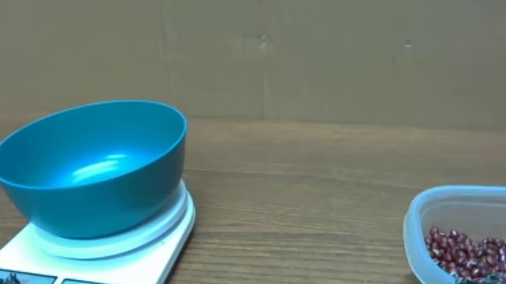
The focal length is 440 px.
farther from viewpoint the bright blue bowl vs the white scale ... bright blue bowl
the bright blue bowl width estimate (centimeters) ... 13.7
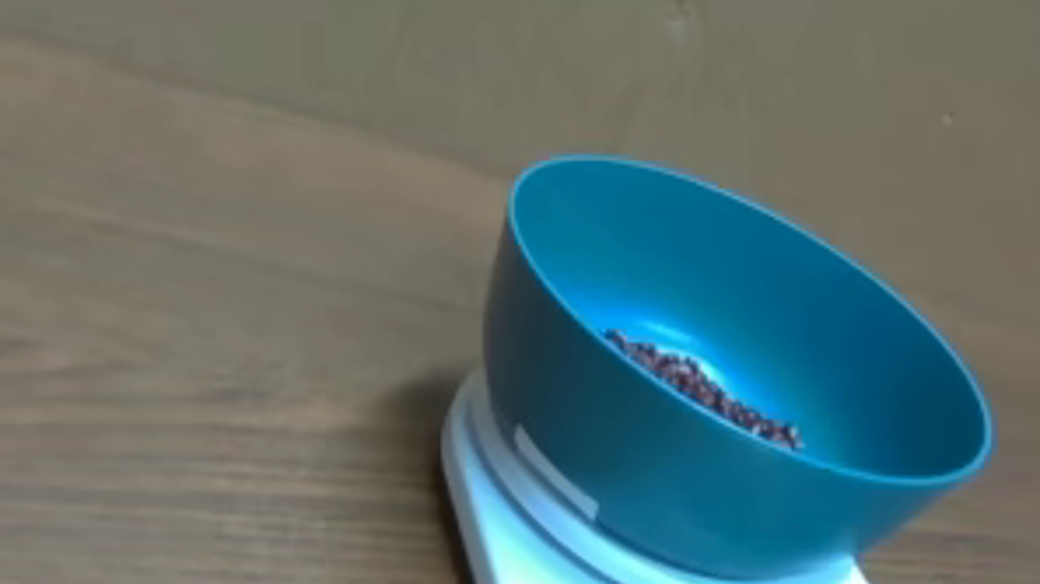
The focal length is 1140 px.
the blue bowl width estimate (centimeters) ... 13.7
